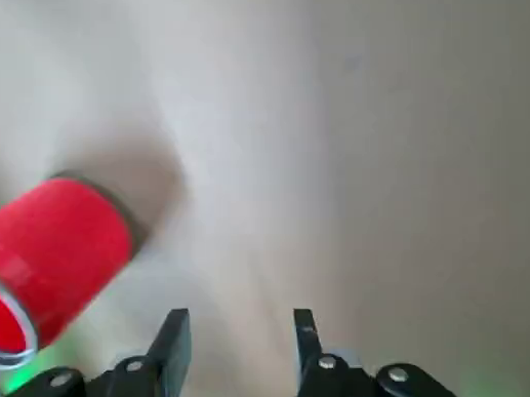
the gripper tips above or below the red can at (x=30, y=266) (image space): Below.
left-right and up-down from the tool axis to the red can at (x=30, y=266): 26 cm to the left and 7 cm down.
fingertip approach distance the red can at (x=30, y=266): 29 cm.
